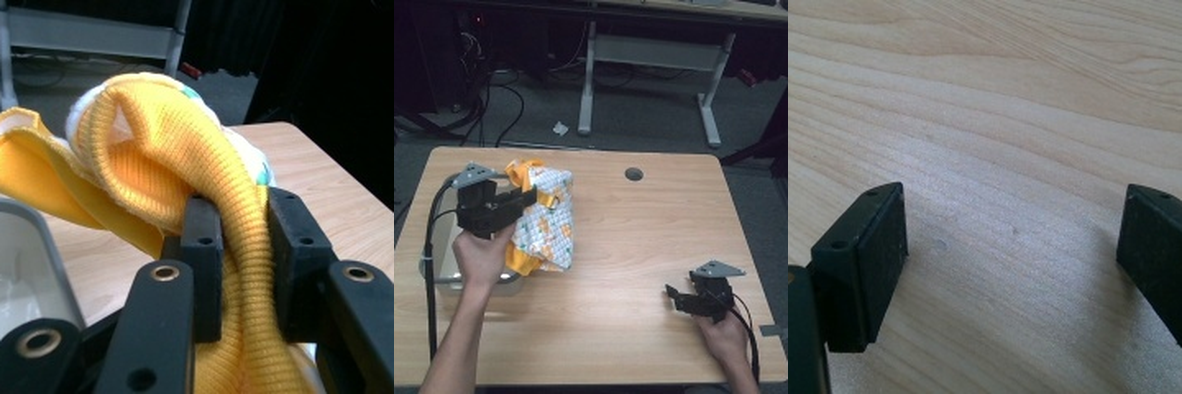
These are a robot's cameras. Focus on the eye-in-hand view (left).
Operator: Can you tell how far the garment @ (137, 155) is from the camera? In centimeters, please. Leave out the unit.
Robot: 10.5
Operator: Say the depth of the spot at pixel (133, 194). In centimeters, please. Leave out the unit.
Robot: 10.5
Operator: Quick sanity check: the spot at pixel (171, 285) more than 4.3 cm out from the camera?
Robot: yes
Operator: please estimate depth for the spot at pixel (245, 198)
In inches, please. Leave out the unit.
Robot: 3.6
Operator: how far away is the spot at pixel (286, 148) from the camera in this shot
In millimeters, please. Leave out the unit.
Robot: 611
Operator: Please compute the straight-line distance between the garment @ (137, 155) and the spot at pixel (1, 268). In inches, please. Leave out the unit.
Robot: 9.7
